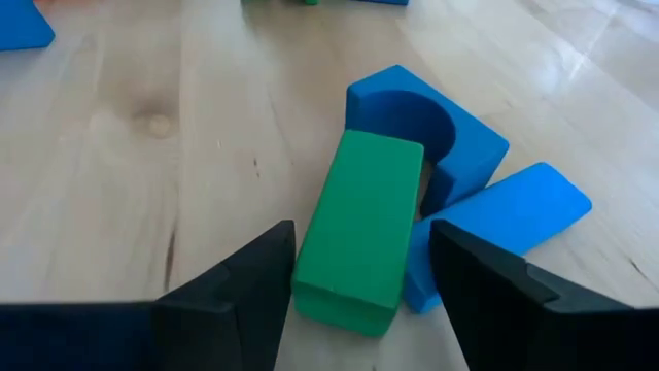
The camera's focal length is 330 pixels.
Measured from the camera, the blue bar located at (498, 223) is 11.0 cm away.
From where the picture was taken, the blue arch block located at (427, 130) is about 13.4 cm away.
The distance between the lens and the green bar block located at (359, 223) is 9.5 cm.
In camera coordinates, the spot at (586, 245) has a depth of 12.2 cm.
From the lens, the spot at (500, 330) is about 7.0 cm away.
Relative to the camera, the spot at (586, 124) sits at a depth of 16.0 cm.
